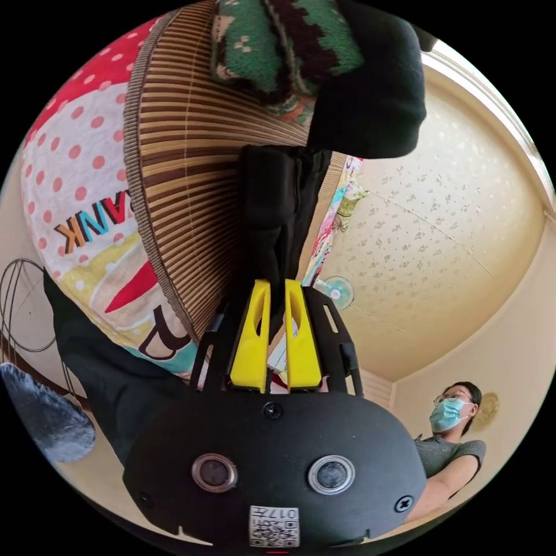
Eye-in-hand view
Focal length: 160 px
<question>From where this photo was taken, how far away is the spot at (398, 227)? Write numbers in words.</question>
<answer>One hundred twenty-six centimetres</answer>
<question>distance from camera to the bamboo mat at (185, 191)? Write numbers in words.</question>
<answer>Twelve centimetres</answer>
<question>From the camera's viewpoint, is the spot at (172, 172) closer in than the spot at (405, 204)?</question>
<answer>Yep</answer>
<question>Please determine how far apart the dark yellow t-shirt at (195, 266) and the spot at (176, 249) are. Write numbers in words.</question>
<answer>Can't see any dark yellow t-shirt</answer>
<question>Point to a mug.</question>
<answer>Not in frame</answer>
